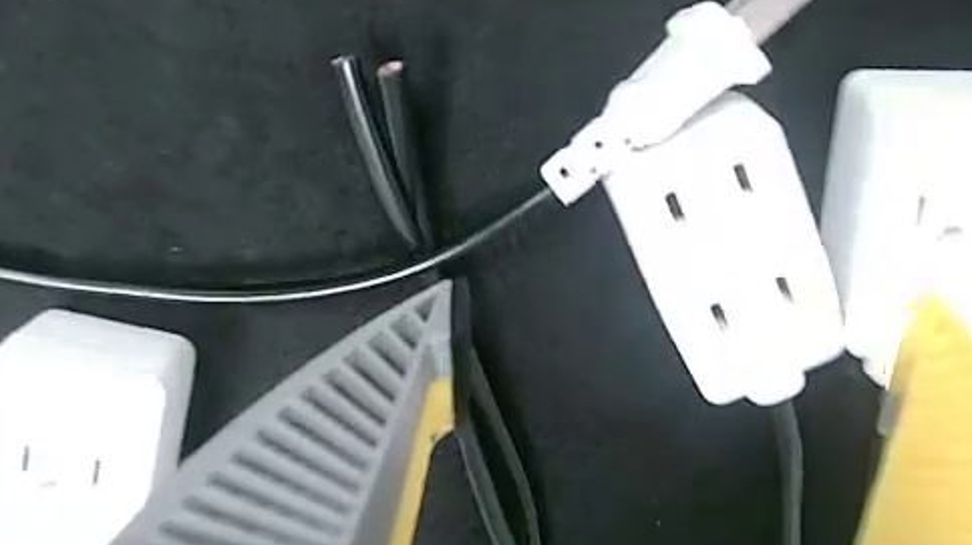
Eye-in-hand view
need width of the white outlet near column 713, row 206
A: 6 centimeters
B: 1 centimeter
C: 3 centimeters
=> C
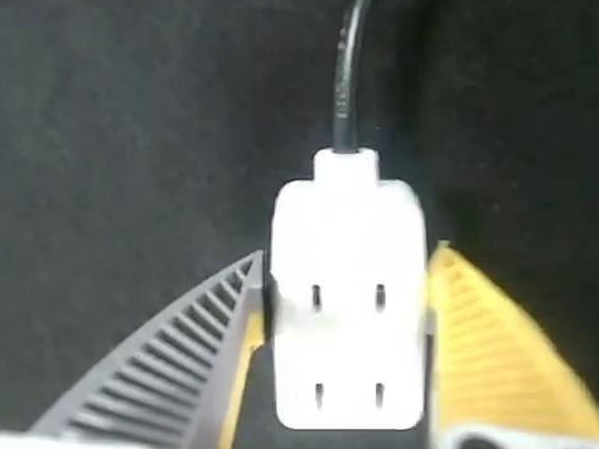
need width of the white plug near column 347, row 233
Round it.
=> 3 centimeters
